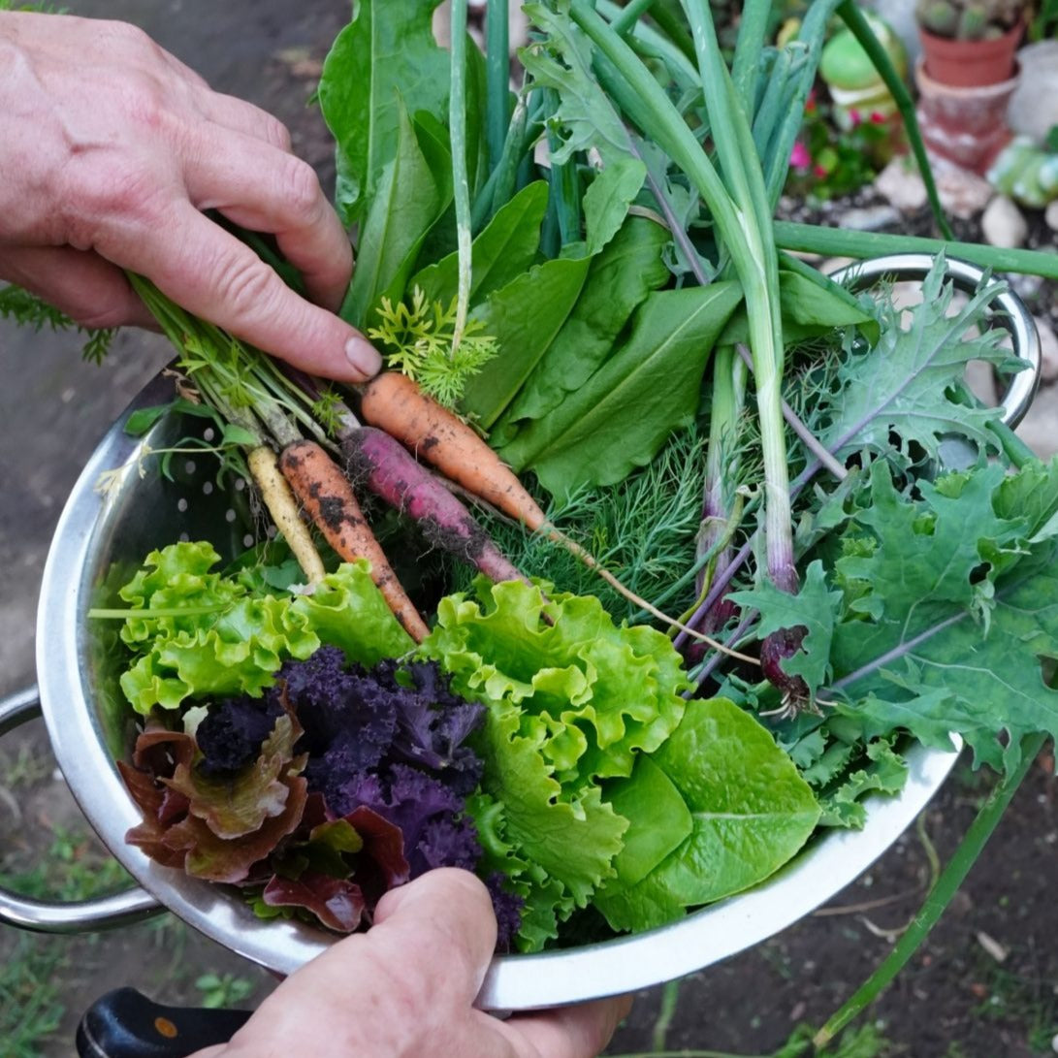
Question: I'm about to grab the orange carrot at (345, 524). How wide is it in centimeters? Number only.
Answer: 1.5

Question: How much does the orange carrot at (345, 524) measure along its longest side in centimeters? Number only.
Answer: 7.9

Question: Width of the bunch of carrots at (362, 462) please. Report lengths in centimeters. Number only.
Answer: 7.4

